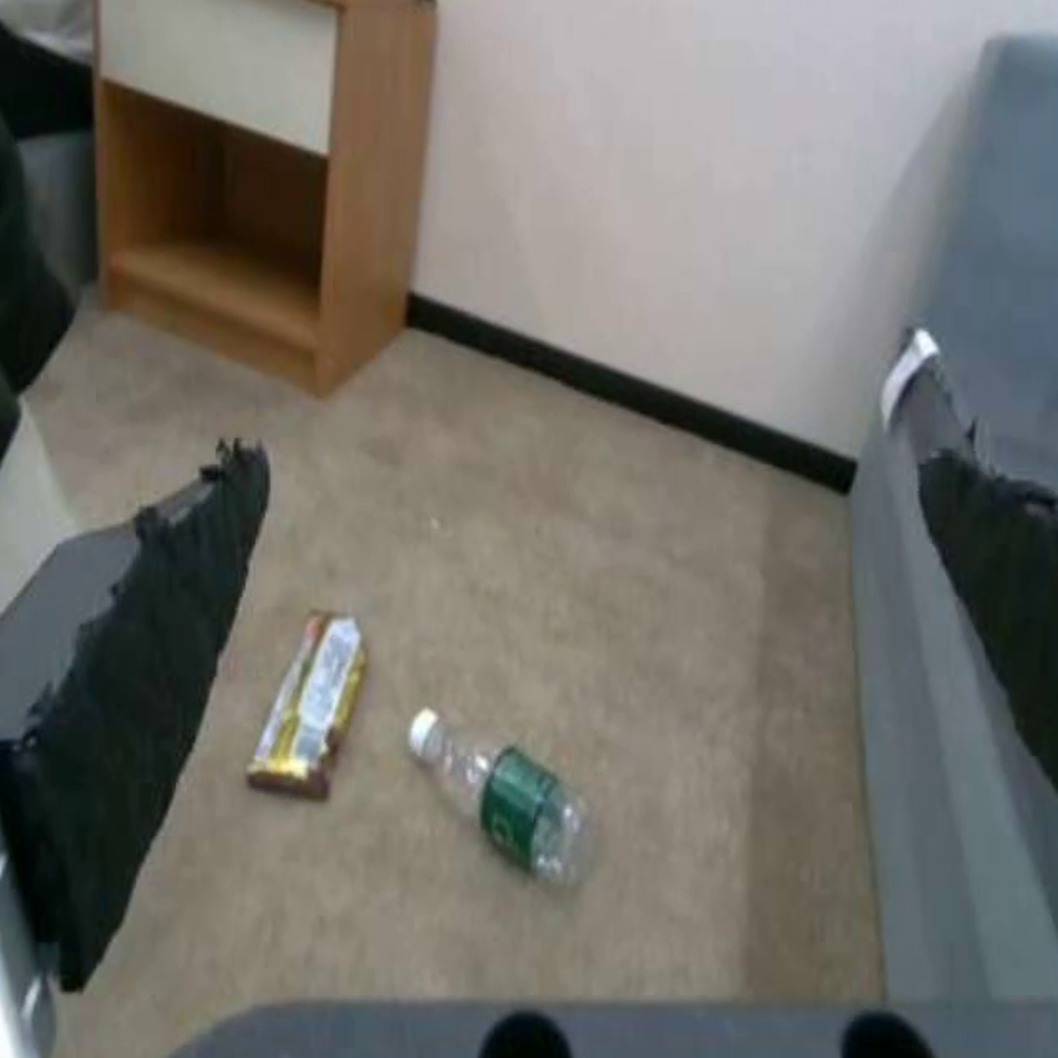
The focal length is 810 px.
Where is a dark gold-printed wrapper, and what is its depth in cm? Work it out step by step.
Pixel: (309, 703)
Endpoints: (283, 789), (342, 615)
Apparent span = sqrt((342 - 283)**2 + (789 - 615)**2) = 184 px
True span ~ 17.6 cm
Depth = focal length * true span / apparent span = 810 * 17.6 / 184 = 77.5 cm
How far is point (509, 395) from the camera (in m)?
1.381
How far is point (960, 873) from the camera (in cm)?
52.9
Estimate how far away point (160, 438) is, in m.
1.063
